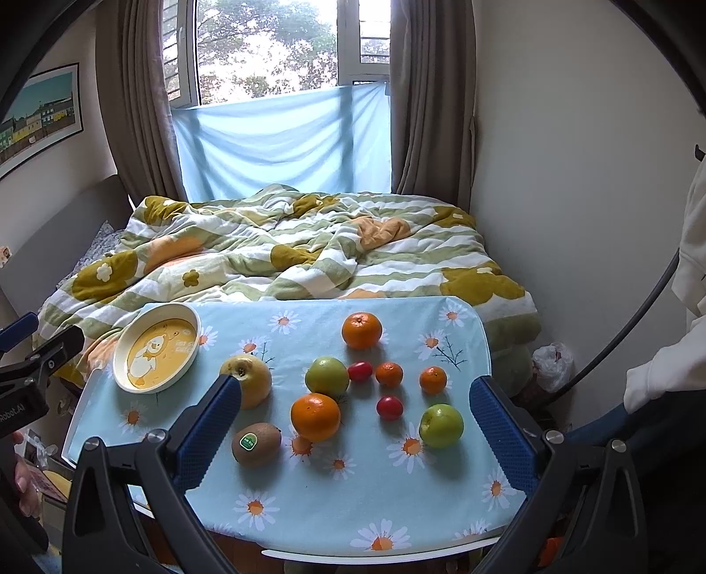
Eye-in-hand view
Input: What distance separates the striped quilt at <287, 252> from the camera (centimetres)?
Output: 85.4 centimetres
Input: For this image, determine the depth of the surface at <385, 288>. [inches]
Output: 29.0 inches
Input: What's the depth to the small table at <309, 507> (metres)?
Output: 0.235 metres
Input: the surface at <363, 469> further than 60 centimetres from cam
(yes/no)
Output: no
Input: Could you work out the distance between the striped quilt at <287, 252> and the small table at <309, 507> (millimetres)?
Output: 749 millimetres
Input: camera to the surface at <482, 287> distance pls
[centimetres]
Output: 61.5 centimetres
